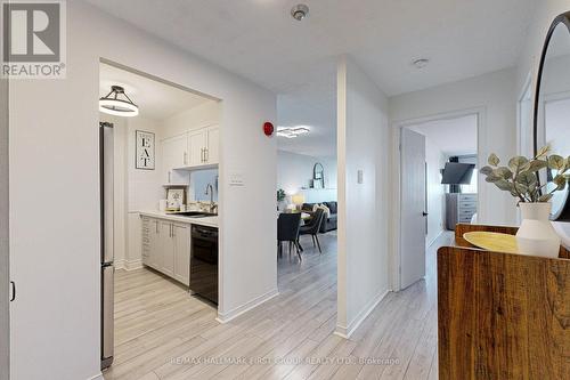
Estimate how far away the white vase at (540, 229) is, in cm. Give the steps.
Edges: (539, 201), (539, 256)
Real size: about 17.6 cm
Size in pixels = 256 - 201 = 55 px
Focal length: about 250 px
Distance from the camera = focal length * real size / size in pixels = 250 * 17.6 / 55 = 80.0 cm
